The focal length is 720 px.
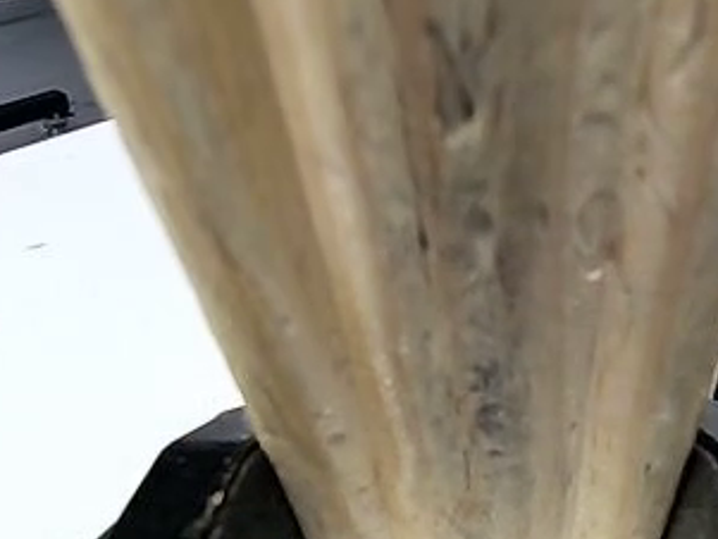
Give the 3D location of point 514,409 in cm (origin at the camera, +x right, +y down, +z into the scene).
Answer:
(1.3, 1.2, 6.0)

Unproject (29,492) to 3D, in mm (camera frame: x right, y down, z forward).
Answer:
(-109, 76, 263)

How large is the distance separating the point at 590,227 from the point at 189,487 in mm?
43

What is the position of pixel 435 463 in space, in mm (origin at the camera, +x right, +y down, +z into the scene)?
(7, 18, 65)

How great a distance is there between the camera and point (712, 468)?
0.06 metres

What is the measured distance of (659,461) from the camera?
6.3cm

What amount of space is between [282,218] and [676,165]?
0.092ft

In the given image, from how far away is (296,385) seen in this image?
0.06 meters

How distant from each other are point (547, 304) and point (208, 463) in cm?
3.7

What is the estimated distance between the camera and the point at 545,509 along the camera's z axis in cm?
6.7

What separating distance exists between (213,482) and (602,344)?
3.8cm

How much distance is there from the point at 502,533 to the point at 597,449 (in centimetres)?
1.5

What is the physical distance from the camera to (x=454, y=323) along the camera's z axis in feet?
0.18

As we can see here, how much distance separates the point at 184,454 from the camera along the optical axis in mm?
73

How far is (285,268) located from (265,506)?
0.03 metres

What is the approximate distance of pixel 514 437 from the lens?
0.06 m

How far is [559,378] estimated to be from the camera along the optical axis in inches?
2.26

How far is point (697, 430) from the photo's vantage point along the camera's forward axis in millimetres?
63
